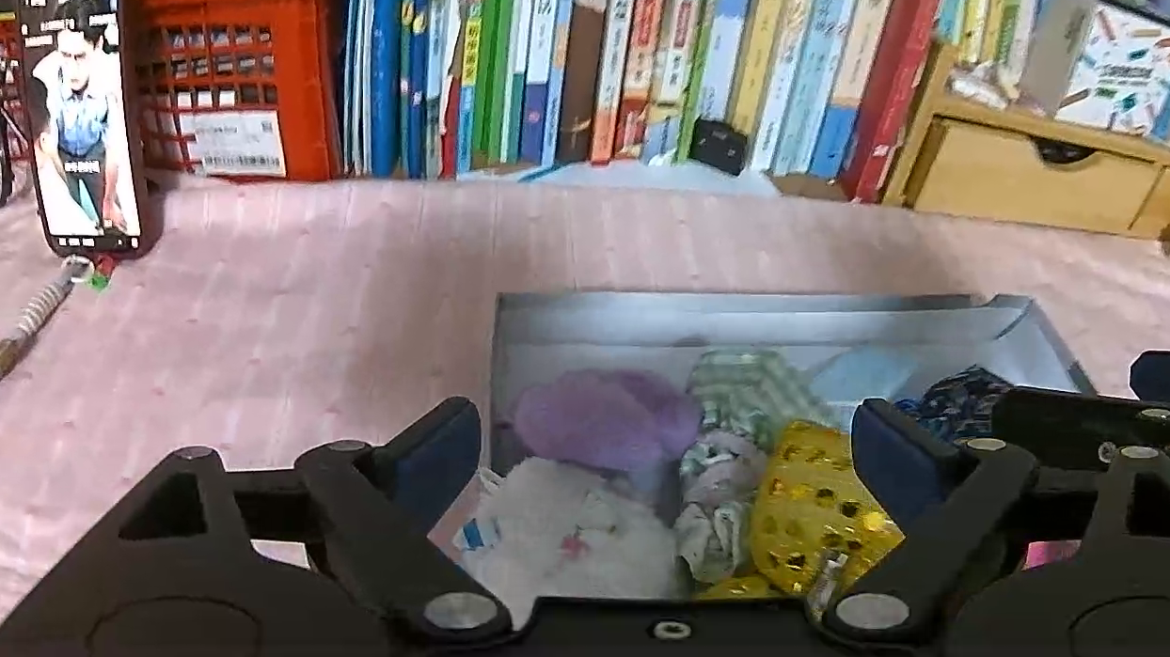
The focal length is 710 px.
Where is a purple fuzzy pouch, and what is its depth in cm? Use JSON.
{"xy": [605, 421], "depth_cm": 23.0}
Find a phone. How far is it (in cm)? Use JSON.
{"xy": [83, 111], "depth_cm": 26.7}
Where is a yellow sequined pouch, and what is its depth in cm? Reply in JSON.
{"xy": [816, 506], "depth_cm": 19.4}
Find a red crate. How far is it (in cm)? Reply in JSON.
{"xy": [233, 69], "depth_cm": 32.9}
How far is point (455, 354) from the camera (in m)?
0.31
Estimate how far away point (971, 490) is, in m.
0.08
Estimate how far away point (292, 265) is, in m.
0.33
